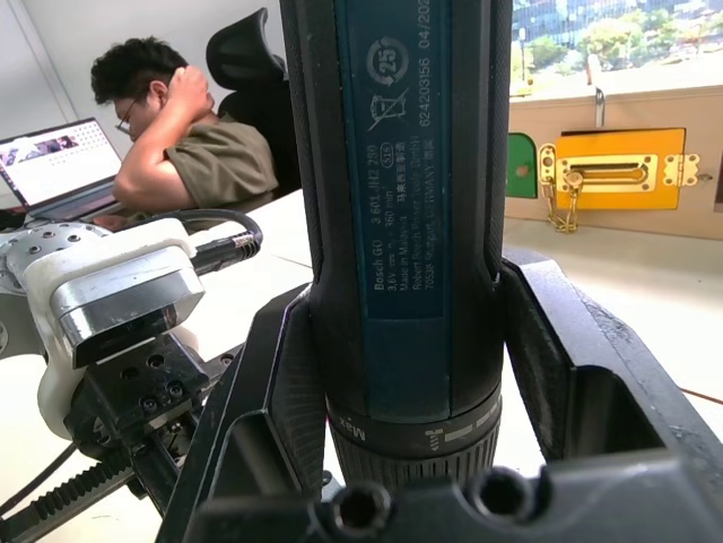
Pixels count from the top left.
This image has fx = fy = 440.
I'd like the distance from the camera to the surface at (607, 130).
~372 mm
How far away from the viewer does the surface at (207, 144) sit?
~905 mm
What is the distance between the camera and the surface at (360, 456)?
~89 mm
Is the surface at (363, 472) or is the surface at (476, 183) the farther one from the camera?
The surface at (363, 472)
